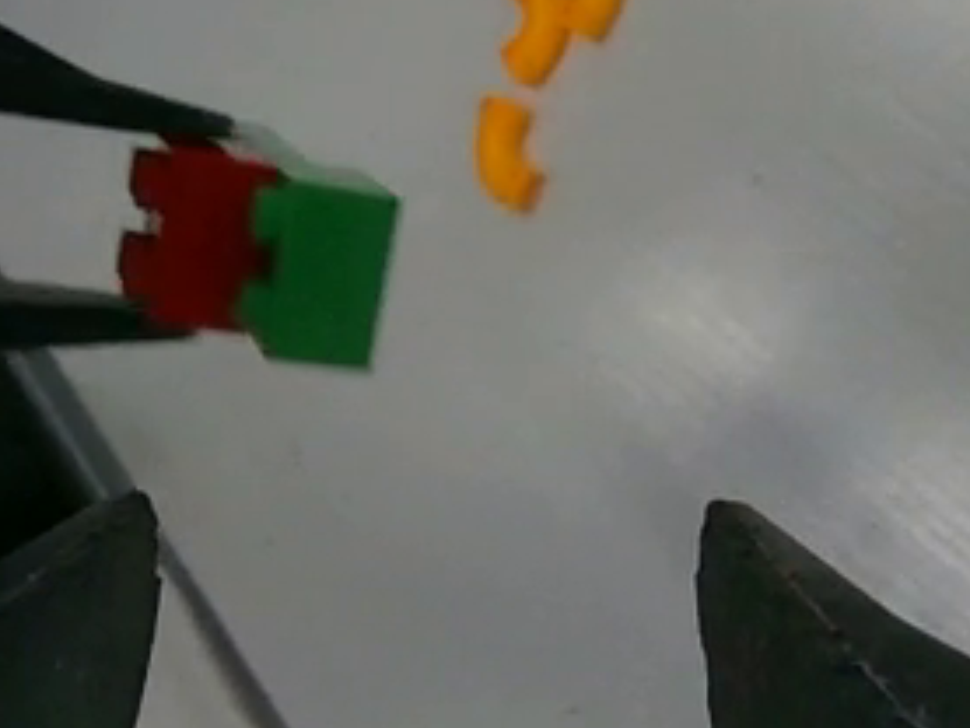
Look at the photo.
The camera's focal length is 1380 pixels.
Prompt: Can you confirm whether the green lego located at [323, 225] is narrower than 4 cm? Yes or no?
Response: yes

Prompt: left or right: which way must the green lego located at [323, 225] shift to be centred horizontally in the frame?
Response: right

